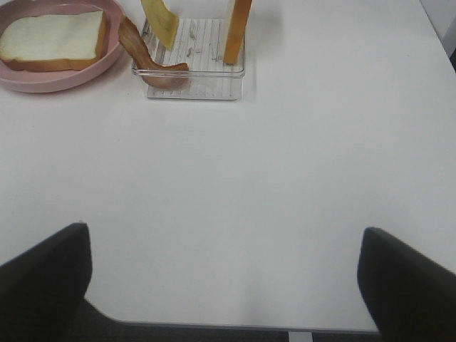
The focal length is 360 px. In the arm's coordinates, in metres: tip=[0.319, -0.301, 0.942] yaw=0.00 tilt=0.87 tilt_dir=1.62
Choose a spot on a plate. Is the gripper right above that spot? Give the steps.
Plate: at (24, 81)
Going straight down, the gripper lands at: (236, 314)
Offset right in the image ~ -0.250 m
Offset up in the image ~ 0.259 m
Image right, in the arm's axes = (cos(yaw), sin(yaw)) = (cos(0.00), sin(0.00)) = (1.000, 0.000)
Image up, in the arm's axes = (-sin(yaw), cos(yaw)) = (0.000, 1.000)
Move = offset right * image right + offset up * image up = -0.250 * (1.000, 0.000) + 0.259 * (0.000, 1.000) = (-0.250, 0.259) m
Target = tip + move = (0.319, -0.301) + (-0.250, 0.259) = (0.069, -0.042) m
Distance to move = sqrt((-0.250)**2 + 0.259**2) = 0.360 m
Lined up (within 0.02 m)? 0.360 >= 0.02, so no
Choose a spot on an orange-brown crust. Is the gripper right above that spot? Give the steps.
Orange-brown crust: at (54, 64)
Going straight down, the gripper lands at: (236, 314)
Offset right in the image ~ -0.232 m
Offset up in the image ~ 0.301 m
Image right, in the arm's axes = (cos(yaw), sin(yaw)) = (cos(0.00), sin(0.00)) = (1.000, 0.000)
Image up, in the arm's axes = (-sin(yaw), cos(yaw)) = (0.000, 1.000)
Move = offset right * image right + offset up * image up = -0.232 * (1.000, 0.000) + 0.301 * (0.000, 1.000) = (-0.232, 0.301) m
Target = tip + move = (0.319, -0.301) + (-0.232, 0.301) = (0.087, 0.000) m
Distance to move = sqrt((-0.232)**2 + 0.301**2) = 0.380 m
Lined up (within 0.02 m)? 0.380 >= 0.02, so no
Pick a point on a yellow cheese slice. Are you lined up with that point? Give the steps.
Yellow cheese slice: at (164, 21)
Going straight down, the gripper lands at: (236, 314)
Offset right in the image ~ -0.096 m
Offset up in the image ~ 0.377 m
Image right, in the arm's axes = (cos(yaw), sin(yaw)) = (cos(0.00), sin(0.00)) = (1.000, 0.000)
Image up, in the arm's axes = (-sin(yaw), cos(yaw)) = (0.000, 1.000)
Move = offset right * image right + offset up * image up = -0.096 * (1.000, 0.000) + 0.377 * (0.000, 1.000) = (-0.096, 0.377) m
Target = tip + move = (0.319, -0.301) + (-0.096, 0.377) = (0.223, 0.076) m
Distance to move = sqrt((-0.096)**2 + 0.377**2) = 0.389 m
Lined up (within 0.02 m)? 0.389 >= 0.02, so no
